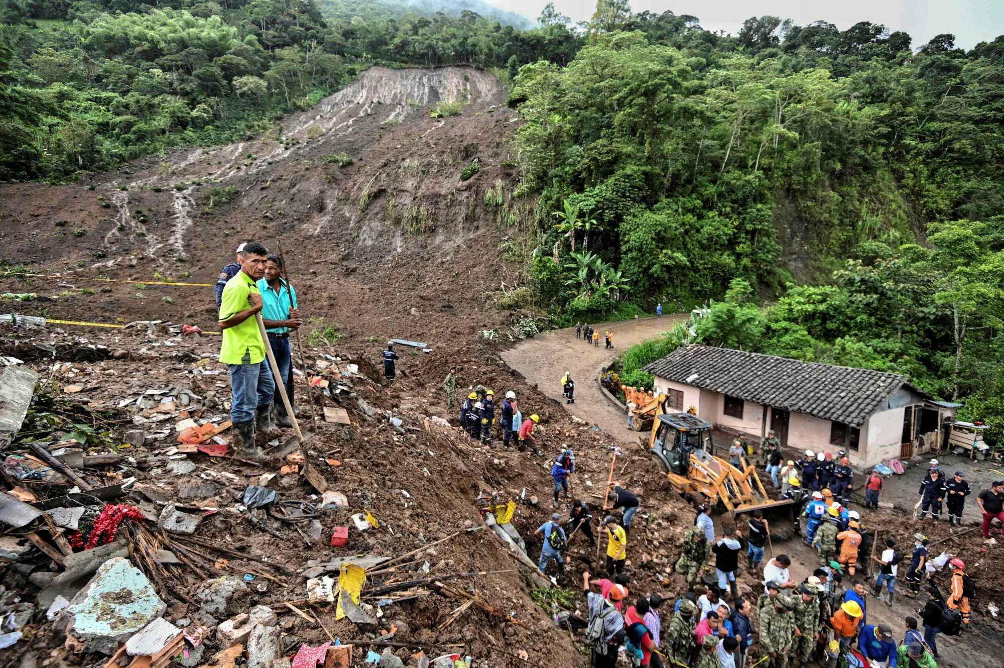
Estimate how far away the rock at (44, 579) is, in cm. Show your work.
Edges: (27, 577), (56, 577)
Real size ≈ 17.4 cm
Size in pixels = 56 - 27 = 29 px
Focal length ≈ 480 px
Distance from the camera = focal length * real size / size in pixels = 480 * 17.4 / 29 = 288.0 cm
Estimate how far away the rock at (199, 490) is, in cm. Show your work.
Edges: (177, 489), (217, 489)
Real size ≈ 35.5 cm
Size in pixels = 217 - 177 = 40 px
Distance from the camera = focal length * real size / size in pixels = 480 * 35.5 / 40 = 426.0 cm
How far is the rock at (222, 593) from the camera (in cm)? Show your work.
Edges: (195, 596), (249, 596)
Real size ≈ 37.1 cm
Size in pixels = 249 - 195 = 54 px
Distance from the camera = focal length * real size / size in pixels = 480 * 37.1 / 54 = 329.8 cm
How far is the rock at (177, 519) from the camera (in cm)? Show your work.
Edges: (161, 512), (195, 529)
Real size ≈ 30.4 cm
Size in pixels = sqrt((195 - 161)^2 + (529 - 512)^2) = 38 px
Distance from the camera = focal length * real size / size in pixels = 480 * 30.4 / 38 = 384.0 cm
